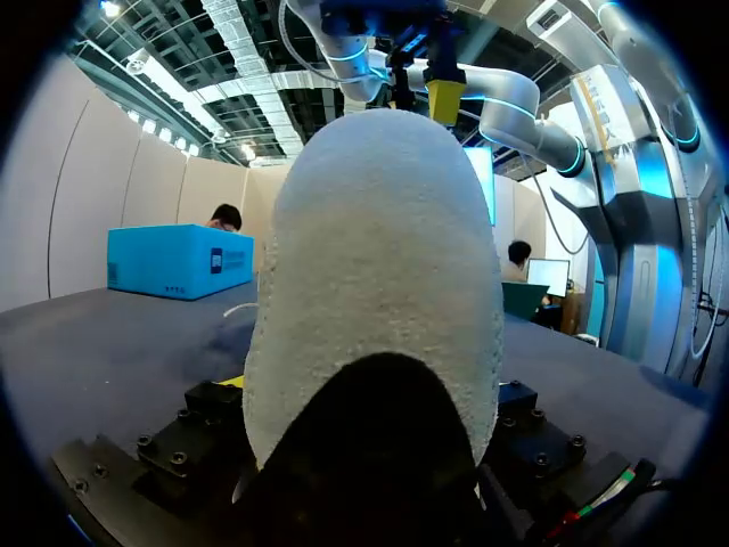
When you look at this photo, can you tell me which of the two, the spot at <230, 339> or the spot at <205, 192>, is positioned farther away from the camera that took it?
The spot at <205, 192>
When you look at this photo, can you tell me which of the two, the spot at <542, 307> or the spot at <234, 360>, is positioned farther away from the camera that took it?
The spot at <542, 307>
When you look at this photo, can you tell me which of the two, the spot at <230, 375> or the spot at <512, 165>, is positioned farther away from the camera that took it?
The spot at <512, 165>
